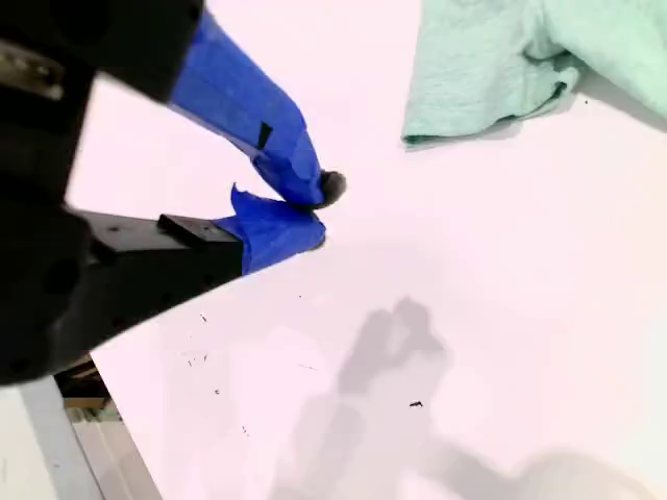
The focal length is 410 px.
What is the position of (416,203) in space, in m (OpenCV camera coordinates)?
(0.033, -0.021, 0.170)

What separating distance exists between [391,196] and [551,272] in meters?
0.07

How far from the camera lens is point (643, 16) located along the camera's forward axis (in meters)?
0.12

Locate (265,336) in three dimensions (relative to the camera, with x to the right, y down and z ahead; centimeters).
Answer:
(-3.6, 4.1, 20.7)

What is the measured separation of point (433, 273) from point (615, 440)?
0.247ft

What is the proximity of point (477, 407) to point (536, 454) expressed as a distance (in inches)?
0.83

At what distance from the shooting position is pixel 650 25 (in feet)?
0.40

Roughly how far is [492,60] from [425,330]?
10.7cm

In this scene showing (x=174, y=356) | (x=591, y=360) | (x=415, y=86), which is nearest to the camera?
(x=591, y=360)

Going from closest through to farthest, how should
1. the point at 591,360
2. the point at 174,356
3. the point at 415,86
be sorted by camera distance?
the point at 591,360
the point at 415,86
the point at 174,356

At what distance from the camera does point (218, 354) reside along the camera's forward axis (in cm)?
22.5

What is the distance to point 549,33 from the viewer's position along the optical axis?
0.14m

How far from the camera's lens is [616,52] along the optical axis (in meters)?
0.12

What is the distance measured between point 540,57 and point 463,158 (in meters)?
0.04

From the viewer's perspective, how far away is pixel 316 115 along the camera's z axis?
0.22 metres

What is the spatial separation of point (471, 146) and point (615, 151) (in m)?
0.05

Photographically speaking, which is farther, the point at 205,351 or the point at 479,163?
the point at 205,351

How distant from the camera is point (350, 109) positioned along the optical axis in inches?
8.10

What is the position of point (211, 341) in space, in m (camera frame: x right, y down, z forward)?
(-0.071, 0.049, 0.231)

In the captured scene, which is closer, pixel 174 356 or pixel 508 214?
pixel 508 214

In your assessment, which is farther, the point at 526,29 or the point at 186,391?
the point at 186,391

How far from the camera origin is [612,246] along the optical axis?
0.404ft

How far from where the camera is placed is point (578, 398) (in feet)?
0.39
